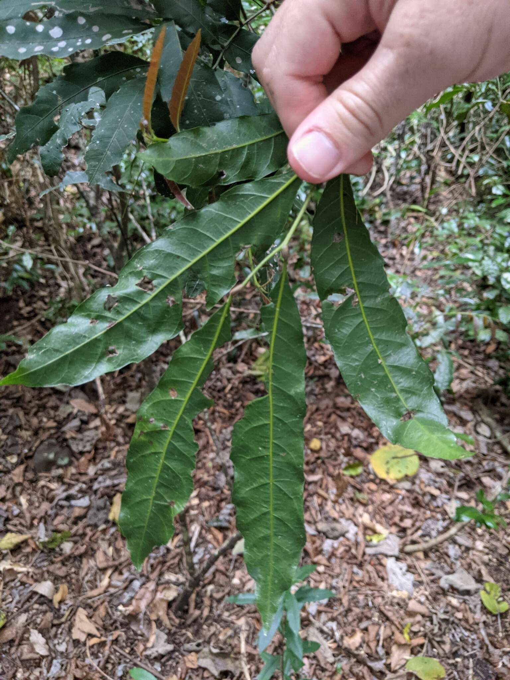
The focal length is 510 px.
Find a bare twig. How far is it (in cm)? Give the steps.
Position in the image: (203, 572)
Edge pixels: (173, 611), (238, 532)
Span in the image = sqrt((238 - 173)^2 + (611 - 532)^2) = 102 px
Actual span: about 8.7 cm
Depth = focal length * actual span / span in the image = 510 * 8.7 / 102 = 43.5 cm
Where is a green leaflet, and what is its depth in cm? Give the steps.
Position in the image: (275, 458)
Edge pixels: (264, 627), (283, 273)
Span in the image = sqrt((283 - 264)^2 + (627 - 273)^2) = 355 px
Actual span: about 14.5 cm
Depth = focal length * actual span / span in the image = 510 * 14.5 / 355 = 20.8 cm
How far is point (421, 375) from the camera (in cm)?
20.8
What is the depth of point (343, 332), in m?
0.215
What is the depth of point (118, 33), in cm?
22.3
